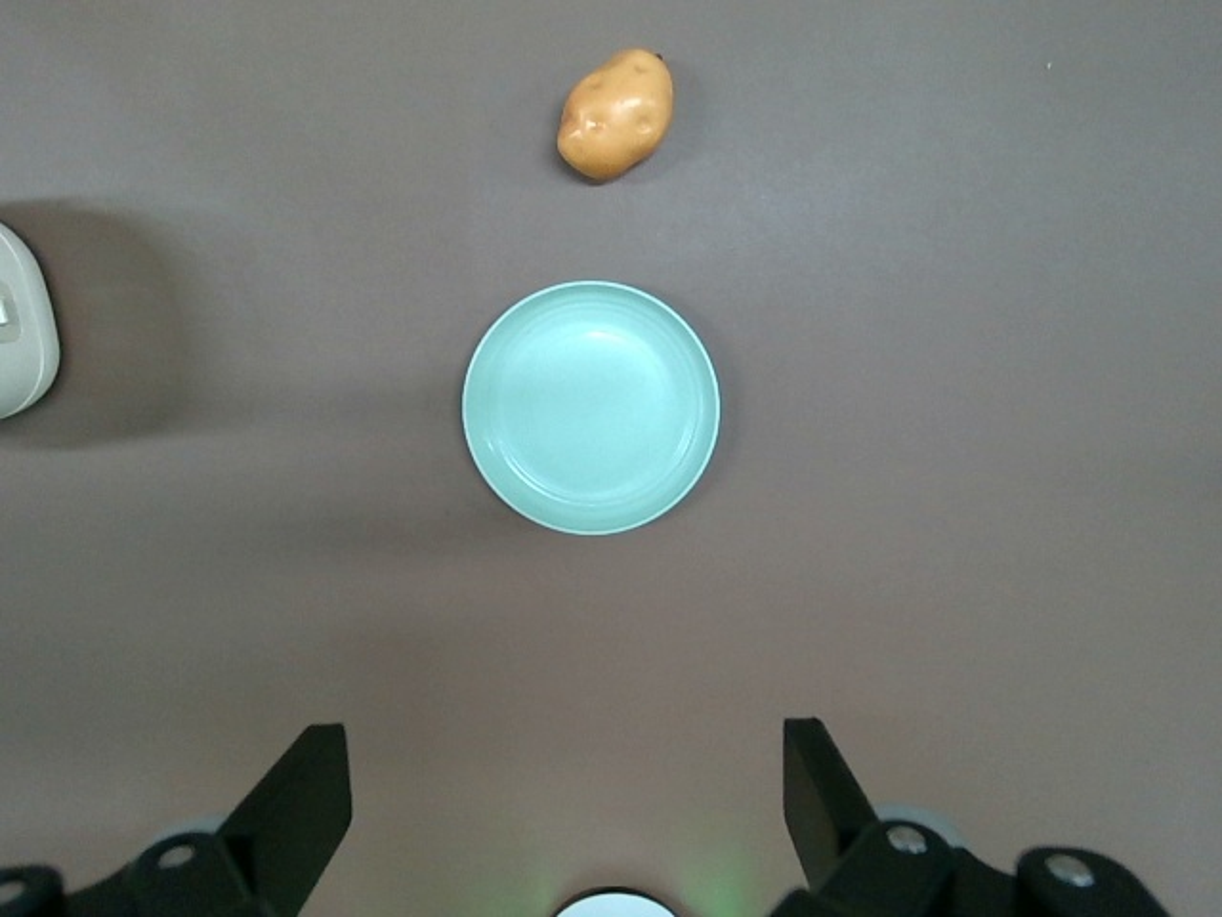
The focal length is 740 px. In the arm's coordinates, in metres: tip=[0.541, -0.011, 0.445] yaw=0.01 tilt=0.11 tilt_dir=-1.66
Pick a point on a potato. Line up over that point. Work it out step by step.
Potato: at (615, 117)
Where the gripper would land: (614, 398)
Error right in the picture ≈ 0.006 m
Error up in the picture ≈ 0.195 m
Picture right, in the arm's axes = (cos(yaw), sin(yaw)) = (cos(0.01), sin(0.01)) = (1.000, 0.010)
Picture up, in the arm's axes = (-sin(yaw), cos(yaw)) = (-0.010, 1.000)
Move = error right * picture right + error up * picture up = 0.006 * (1.000, 0.010) + 0.195 * (-0.010, 1.000) = (0.004, 0.195) m
New position = tip + move = (0.541, -0.011) + (0.004, 0.195) = (0.545, 0.184) m
Distance to move = sqrt(0.004^2 + 0.195^2) = 0.195 m
Lined up to begin with (within 0.02 m)? 0.195 >= 0.02, so no
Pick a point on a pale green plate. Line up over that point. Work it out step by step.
Pale green plate: at (590, 405)
Where the gripper would land: (614, 398)
Error right in the picture ≈ -0.019 m
Error up in the picture ≈ -0.006 m
Picture right, in the arm's axes = (cos(yaw), sin(yaw)) = (cos(0.01), sin(0.01)) = (1.000, 0.010)
Picture up, in the arm's axes = (-sin(yaw), cos(yaw)) = (-0.010, 1.000)
Move = error right * picture right + error up * picture up = -0.019 * (1.000, 0.010) + (-0.006) * (-0.010, 1.000) = (-0.019, -0.006) m
New position = tip + move = (0.541, -0.011) + (-0.019, -0.006) = (0.522, -0.017) m
Distance to move = sqrt((-0.019)^2 + (-0.006)^2) = 0.01992 m
Lined up to begin with (within 0.02 m)? 0.01992 < 0.02, so yes
